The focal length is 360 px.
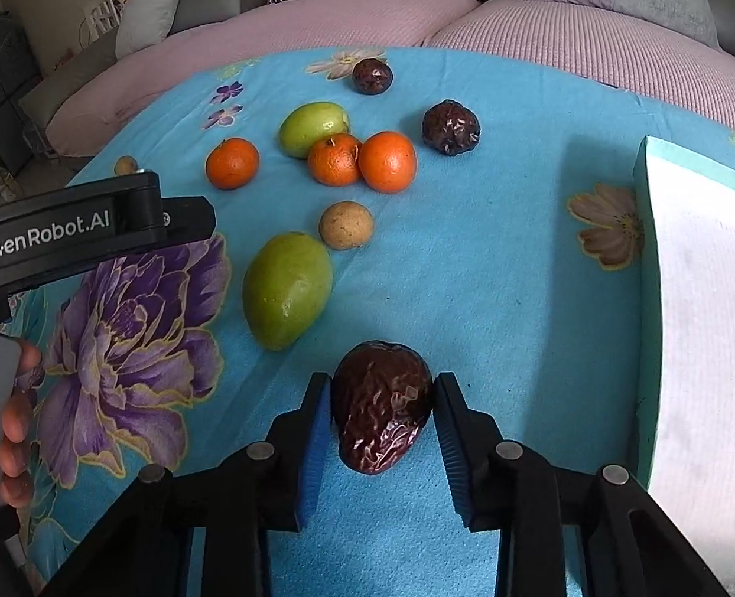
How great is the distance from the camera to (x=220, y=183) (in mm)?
228

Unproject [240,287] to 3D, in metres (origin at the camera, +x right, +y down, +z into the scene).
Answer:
(-0.066, -0.005, 0.180)

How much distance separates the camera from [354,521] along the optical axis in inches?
4.40

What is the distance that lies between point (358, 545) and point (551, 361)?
0.102m

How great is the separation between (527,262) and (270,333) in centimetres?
12.1

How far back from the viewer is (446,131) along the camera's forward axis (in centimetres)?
19.4

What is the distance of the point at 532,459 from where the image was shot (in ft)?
0.236

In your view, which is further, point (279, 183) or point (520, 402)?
point (279, 183)

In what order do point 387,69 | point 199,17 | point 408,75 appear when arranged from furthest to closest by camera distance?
point 199,17, point 408,75, point 387,69

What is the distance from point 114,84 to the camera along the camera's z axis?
72.6cm

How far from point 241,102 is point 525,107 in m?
0.269

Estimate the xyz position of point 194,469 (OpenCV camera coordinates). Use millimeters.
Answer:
(-75, 74, 131)

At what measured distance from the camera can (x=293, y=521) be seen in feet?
0.215

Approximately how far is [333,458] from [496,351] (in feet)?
0.251

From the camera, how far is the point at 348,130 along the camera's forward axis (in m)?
0.234

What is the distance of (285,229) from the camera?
0.656 ft

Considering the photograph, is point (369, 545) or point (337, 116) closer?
point (369, 545)

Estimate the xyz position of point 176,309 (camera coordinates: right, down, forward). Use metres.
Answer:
(-0.105, 0.006, 0.180)

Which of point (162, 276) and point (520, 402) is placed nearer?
point (520, 402)

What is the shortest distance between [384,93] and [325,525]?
303 mm

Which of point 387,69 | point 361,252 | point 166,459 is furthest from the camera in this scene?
point 387,69

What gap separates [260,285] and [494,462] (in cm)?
11.1

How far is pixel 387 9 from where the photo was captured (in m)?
0.483
